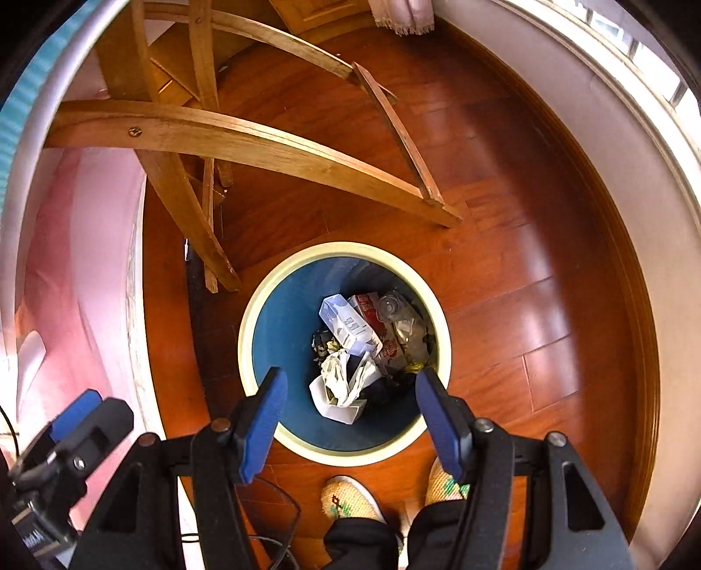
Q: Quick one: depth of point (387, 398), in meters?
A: 0.419 meters
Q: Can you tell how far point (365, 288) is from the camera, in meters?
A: 0.417 meters
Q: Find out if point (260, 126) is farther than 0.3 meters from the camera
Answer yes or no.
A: no
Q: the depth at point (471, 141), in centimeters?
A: 48.3 centimeters
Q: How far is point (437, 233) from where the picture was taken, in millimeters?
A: 488 millimeters
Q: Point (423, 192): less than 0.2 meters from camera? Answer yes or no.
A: no
